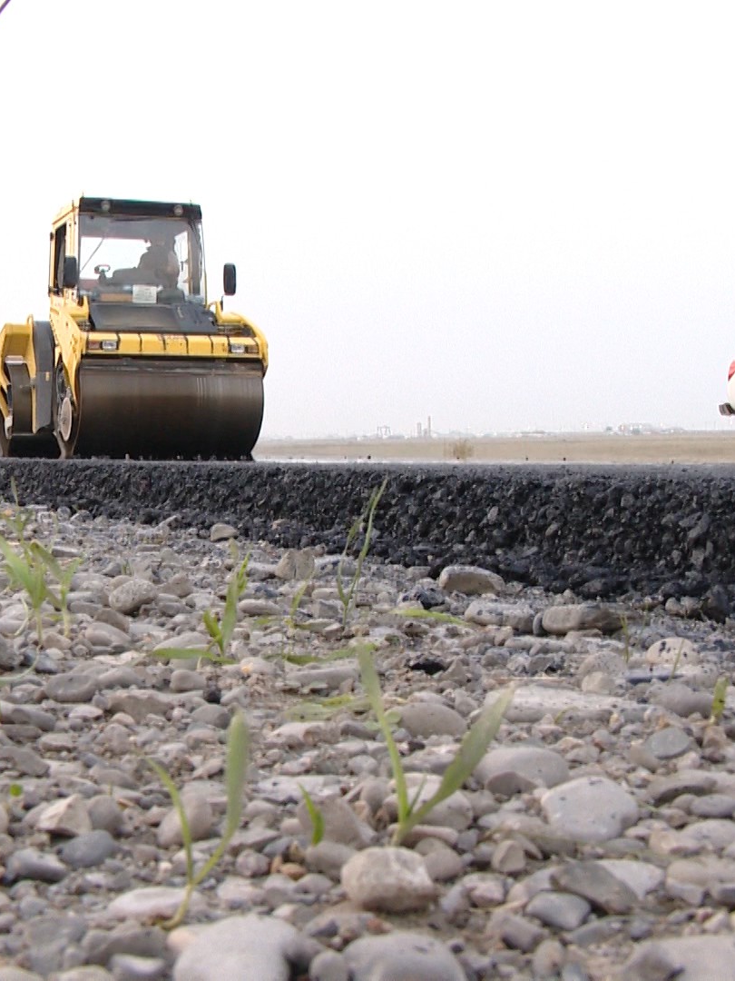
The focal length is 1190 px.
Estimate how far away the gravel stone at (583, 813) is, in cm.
170.9
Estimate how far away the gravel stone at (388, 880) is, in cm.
142.1
